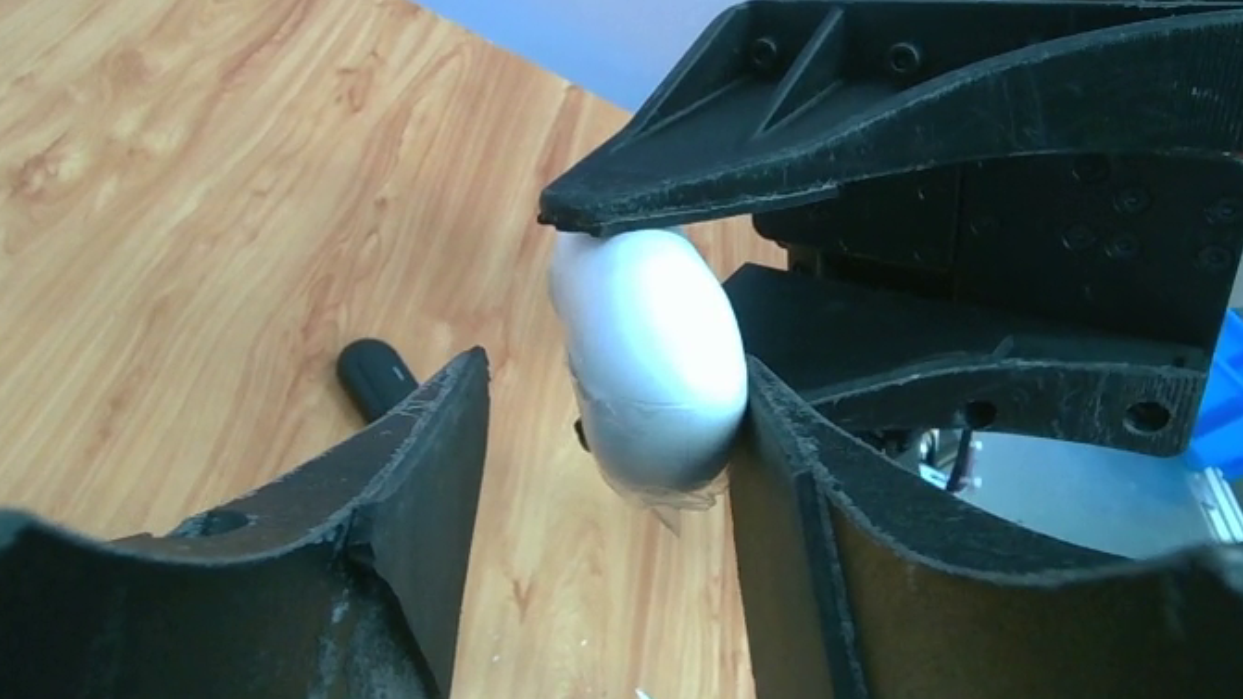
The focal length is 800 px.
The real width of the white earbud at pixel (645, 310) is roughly 2.6 cm.
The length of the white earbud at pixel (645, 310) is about 4.4 cm.
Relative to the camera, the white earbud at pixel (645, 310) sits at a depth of 12.0 cm.
